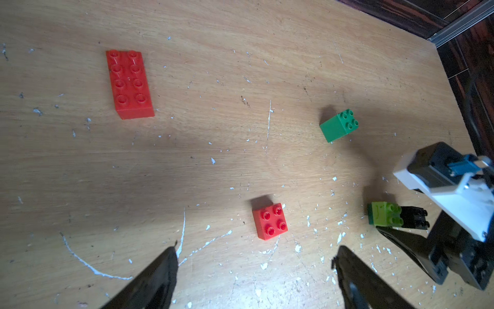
The small red brick is approximately four centimetres in width.
